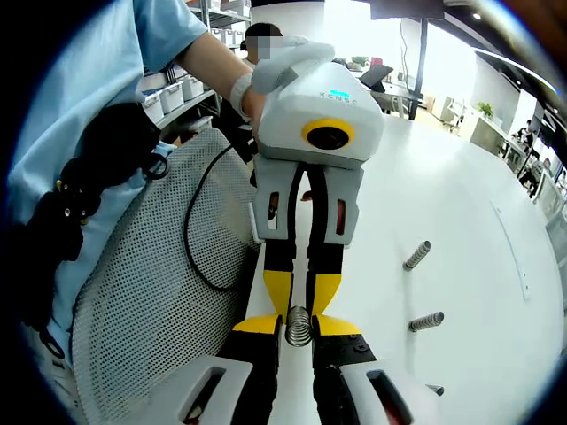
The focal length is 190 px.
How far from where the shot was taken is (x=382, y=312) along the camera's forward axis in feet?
0.630

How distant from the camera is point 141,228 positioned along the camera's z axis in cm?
14.8

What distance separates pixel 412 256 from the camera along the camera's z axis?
208 millimetres

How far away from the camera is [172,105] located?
1079 mm

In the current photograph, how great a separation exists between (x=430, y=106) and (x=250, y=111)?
4667mm

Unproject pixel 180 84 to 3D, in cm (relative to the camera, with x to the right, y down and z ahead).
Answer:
(-95.2, -120.6, 104.2)

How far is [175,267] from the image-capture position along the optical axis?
17.6 centimetres

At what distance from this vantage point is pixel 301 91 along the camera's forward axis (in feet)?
0.219

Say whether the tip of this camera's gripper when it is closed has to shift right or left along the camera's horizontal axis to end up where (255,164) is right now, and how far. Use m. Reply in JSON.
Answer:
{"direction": "left", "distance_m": 0.030}

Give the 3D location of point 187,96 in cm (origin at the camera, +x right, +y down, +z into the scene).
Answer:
(-100.7, -124.3, 128.1)

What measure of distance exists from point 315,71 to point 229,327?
27.0 centimetres

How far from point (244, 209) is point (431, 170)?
44.1 cm

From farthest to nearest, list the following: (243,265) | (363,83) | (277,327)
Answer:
(363,83), (243,265), (277,327)

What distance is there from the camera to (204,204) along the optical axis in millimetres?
215

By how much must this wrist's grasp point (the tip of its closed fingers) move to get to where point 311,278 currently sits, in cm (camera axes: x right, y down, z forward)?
(1.1, -2.2, 1.2)

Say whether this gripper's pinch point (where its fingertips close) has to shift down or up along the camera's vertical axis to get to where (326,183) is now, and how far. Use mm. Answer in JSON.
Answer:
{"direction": "up", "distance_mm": 92}

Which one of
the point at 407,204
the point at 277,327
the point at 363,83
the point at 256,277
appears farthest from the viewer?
the point at 363,83

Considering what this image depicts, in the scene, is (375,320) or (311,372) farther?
(375,320)

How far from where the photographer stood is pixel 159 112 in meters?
0.932

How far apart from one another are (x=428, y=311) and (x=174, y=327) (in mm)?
311

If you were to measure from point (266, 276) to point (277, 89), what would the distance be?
4.69 inches

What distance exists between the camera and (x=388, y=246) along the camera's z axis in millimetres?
247

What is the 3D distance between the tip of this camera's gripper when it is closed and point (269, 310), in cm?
9.2

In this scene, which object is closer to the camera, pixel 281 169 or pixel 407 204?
pixel 281 169

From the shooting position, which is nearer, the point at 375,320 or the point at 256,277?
the point at 375,320

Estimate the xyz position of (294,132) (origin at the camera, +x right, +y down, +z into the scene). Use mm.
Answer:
(1, -48, 88)

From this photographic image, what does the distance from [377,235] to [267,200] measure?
0.197 m
